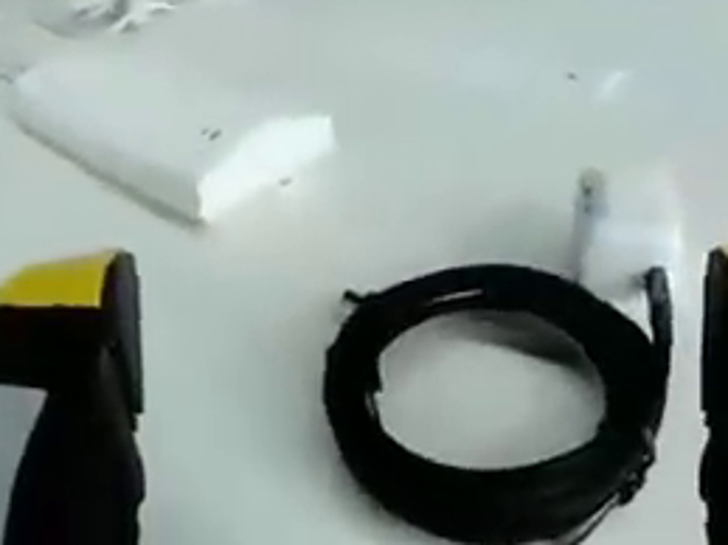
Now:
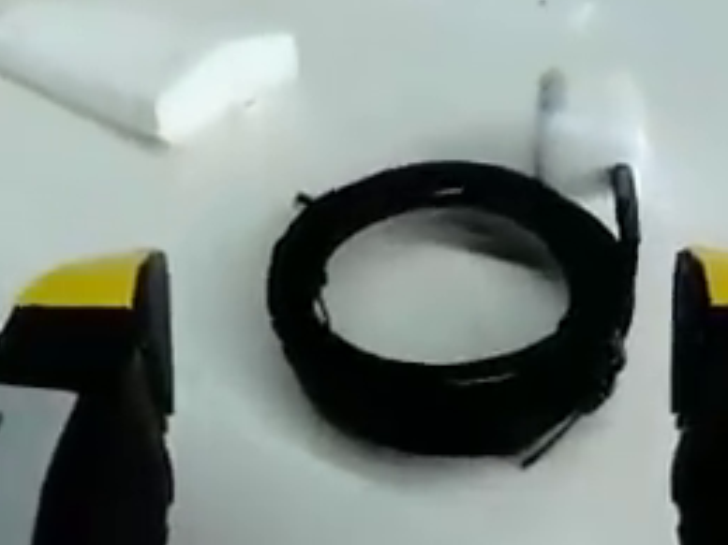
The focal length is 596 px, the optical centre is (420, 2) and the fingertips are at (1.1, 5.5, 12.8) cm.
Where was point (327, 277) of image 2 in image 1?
[381, 380]
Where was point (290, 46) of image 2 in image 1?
[328, 126]
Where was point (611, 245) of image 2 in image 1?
[645, 348]
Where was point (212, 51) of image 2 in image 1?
[253, 130]
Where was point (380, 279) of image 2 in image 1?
[428, 378]
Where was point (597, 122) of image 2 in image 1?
[635, 227]
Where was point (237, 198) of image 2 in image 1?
[275, 284]
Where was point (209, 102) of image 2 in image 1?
[245, 180]
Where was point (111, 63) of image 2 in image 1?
[144, 131]
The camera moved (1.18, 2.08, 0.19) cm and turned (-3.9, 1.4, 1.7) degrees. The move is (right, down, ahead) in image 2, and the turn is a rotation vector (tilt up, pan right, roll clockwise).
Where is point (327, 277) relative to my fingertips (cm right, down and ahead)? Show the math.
In image 1: (381, 380)
Lens distortion: large, but it has little effect on this depth
Corrected for the turn = (381, 380) rotated by (3.9, -1.4, -1.7) degrees = (378, 327)
Shift in x = 378 - 327 = 51 px
Pixels from centre = 378 - 420 = -42 px
Depth = (focal length * move right - pixels from centre * move ahead) / shift = (596 * 1.18 - (-42) * 0.19) / 51 = (703.28 - (-7.98)) / 51 = 711.26 / 51 = 13.9 cm
Right of the camera ~ -2.4 cm
Down from the camera ~ 7.0 cm
Offset = (right, down, depth) - fingertips = (-2.4, 7.0, 13.9) - (1.1, 5.5, 12.8) = (-3.5, 1.5, 1.1) cm
Between the fingers? maybe
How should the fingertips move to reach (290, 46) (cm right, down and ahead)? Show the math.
In image 1: (328, 126)
Lens distortion: small
Corrected for the turn = (328, 126) rotated by (3.9, -1.4, -1.7) degrees = (317, 87)
Shift in y = 87 - 46 = 41 px
Pixels from centre = 87 - 2 = 85 px
Depth = (focal length * move down - pixels from centre * move ahead) / shift = (596 * 2.08 - 85 * 0.19) / 41 = (1239.68 - 16.15) / 41 = 1223.53 / 41 = 29.8 cm
Right of the camera = (x - centre x) * depth / focal length = (290 - 420) * 29.8 / 596 = -6.5 cm
Down from the camera = (y - centre y) * depth / focal length = (46 - 2) * 29.8 / 596 = 2.2 cm
Offset = (right, down, depth) - fingertips = (-6.5, 2.2, 29.8) - (1.1, 5.5, 12.8) = (-7.6, -3.3, 17.0) cm
Between the fingers? no
